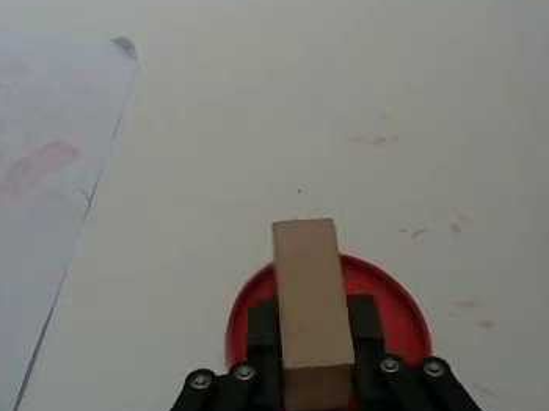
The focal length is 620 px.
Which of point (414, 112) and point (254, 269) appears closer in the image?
point (254, 269)

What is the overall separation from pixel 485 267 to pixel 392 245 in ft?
0.121

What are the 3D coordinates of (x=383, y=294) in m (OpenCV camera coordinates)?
(0.035, 0.028, 0.198)

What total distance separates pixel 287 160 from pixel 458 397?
0.136m

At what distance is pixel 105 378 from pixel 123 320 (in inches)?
0.76

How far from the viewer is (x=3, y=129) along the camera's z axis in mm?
245

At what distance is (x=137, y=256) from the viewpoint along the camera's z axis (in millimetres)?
220

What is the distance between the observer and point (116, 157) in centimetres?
24.4

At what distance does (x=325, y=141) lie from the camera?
0.264 metres

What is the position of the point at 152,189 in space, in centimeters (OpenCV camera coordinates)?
(-4.6, -0.7, 23.8)

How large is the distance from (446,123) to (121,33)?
158 millimetres

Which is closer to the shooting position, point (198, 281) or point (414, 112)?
point (198, 281)

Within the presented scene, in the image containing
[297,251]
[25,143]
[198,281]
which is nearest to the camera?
[297,251]

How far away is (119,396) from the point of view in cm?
19.1

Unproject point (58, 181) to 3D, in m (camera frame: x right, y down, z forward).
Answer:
(-0.080, -0.009, 0.234)

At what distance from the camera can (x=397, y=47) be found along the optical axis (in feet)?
1.026

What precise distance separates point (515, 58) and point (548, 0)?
7.6 cm

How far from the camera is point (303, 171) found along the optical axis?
252 mm

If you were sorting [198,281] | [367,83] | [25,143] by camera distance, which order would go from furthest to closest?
1. [367,83]
2. [25,143]
3. [198,281]

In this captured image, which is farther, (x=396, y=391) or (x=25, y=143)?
(x=25, y=143)

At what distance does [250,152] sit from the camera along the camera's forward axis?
0.837 ft

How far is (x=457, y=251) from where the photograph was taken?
0.782 ft

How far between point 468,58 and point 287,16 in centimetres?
9.7
